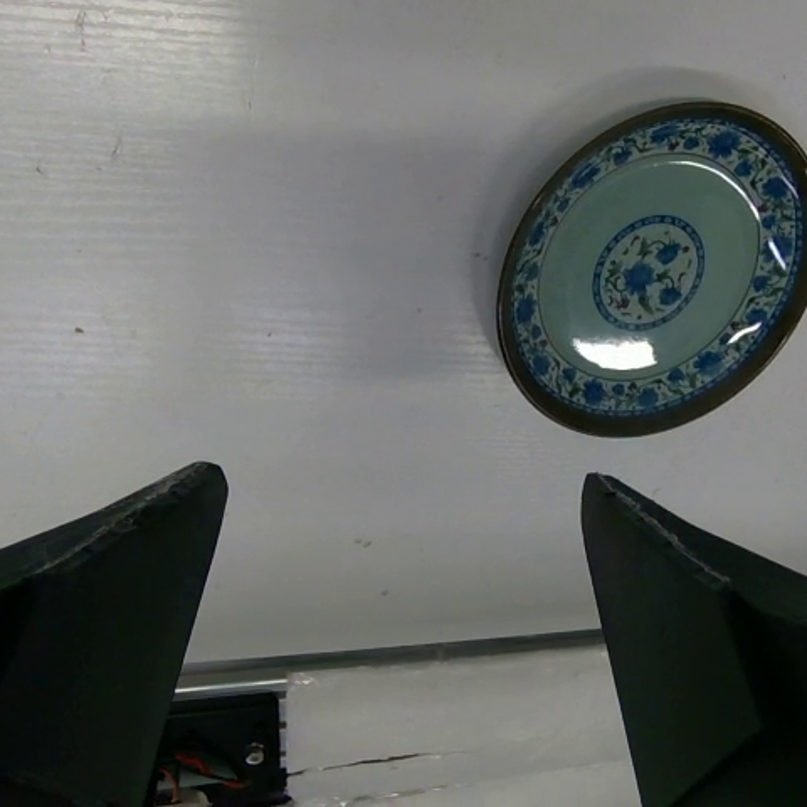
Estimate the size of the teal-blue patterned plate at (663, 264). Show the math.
Physical size ≈ 14.9 cm
Edge pixels: (530, 399), (791, 139)
Size in pixels = √((791 − 530)² + (399 − 139)²) = 368 px
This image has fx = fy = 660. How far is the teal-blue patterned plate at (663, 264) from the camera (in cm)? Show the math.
Depth = focal length × physical size / size in pixels = 660 × 14.9 / 368 = 26.7 cm
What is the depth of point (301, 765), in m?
0.423
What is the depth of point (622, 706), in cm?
11.8
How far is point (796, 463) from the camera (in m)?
0.378
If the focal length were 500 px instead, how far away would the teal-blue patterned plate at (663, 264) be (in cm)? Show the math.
Depth = focal length × physical size / size in pixels = 500 × 14.9 / 368 = 20.2 cm
